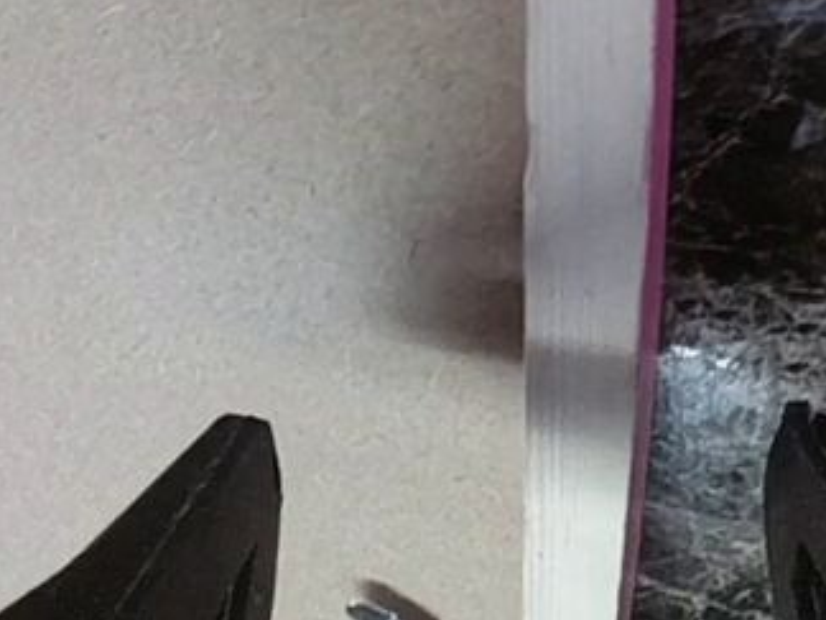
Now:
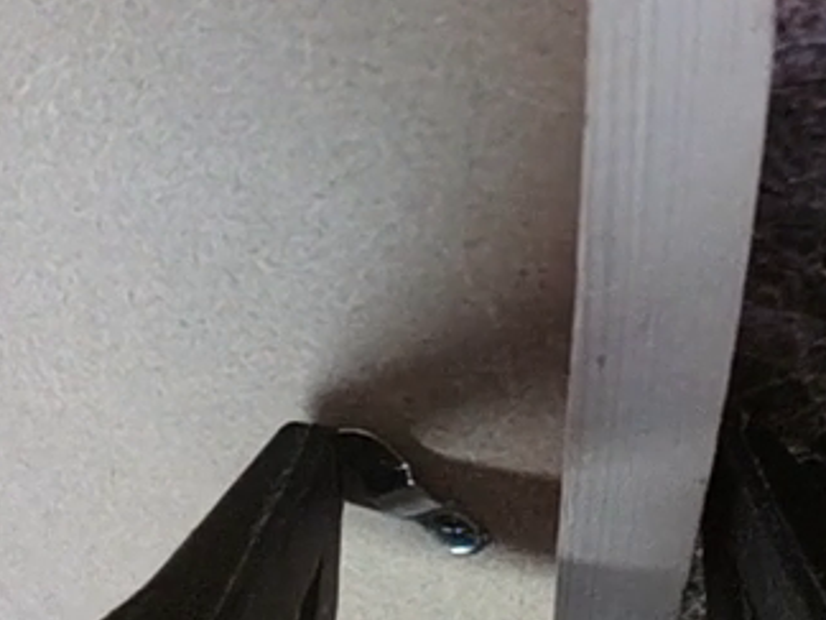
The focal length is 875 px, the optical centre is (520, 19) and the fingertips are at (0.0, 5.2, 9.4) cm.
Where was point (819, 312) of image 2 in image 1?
[708, 512]
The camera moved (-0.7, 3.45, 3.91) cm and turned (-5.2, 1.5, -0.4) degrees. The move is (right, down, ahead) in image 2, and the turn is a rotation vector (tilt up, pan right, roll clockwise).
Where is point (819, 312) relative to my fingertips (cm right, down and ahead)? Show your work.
Match in image 1: (708, 512)
Lens distortion: significant, but it mostly cancels in the depth
With the camera's turn undone = (708, 512) rotated by (5.2, -1.5, 0.4) degrees = (673, 411)
Disparity in x = 673 − 819 = -146 px
Pixels from centre = 673 − 520 = 153 px
Depth = (focal length × move right − pixels from centre × move ahead) / disparity = (875 × (-0.7) − 153 × 3.91) / (-146) = (-612.5 − 598.23) / (-146) = -1210.73 / (-146) = 8.3 cm
Right of the camera ≈ 3.1 cm
Down from the camera ≈ 3.0 cm
Offset = (right, down, depth) − fingertips = (3.1, 3.0, 8.3) − (0.0, 5.2, 9.4) = (3.1, -2.2, -1.1) cm
If I closed now, would that point be between the fingertips? no
